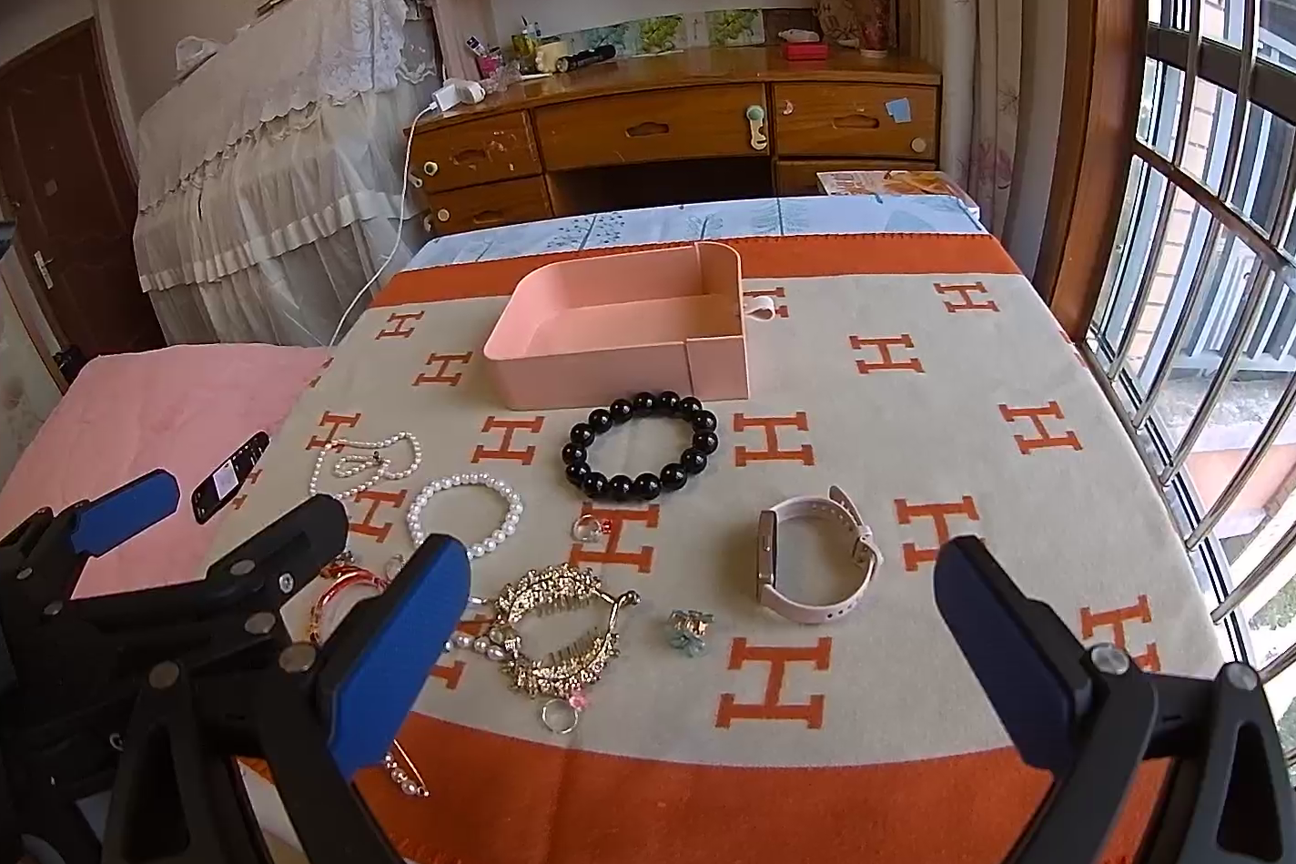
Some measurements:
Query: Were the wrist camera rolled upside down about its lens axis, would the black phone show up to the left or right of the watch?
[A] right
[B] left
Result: A
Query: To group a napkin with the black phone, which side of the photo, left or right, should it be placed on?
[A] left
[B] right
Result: A
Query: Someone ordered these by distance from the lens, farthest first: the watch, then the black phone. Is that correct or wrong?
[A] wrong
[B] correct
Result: A
